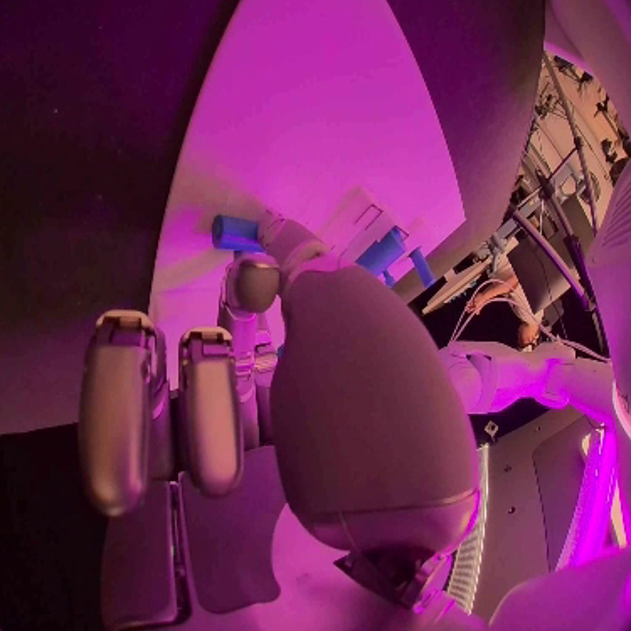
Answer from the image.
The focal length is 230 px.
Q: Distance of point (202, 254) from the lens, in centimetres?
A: Approximately 12 cm
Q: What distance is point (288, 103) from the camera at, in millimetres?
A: Approximately 75 mm
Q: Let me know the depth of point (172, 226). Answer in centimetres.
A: Approximately 9 cm
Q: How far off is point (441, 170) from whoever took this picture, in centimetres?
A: Approximately 17 cm
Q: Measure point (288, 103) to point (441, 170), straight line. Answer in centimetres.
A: Approximately 16 cm
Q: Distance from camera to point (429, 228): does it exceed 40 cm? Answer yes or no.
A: No
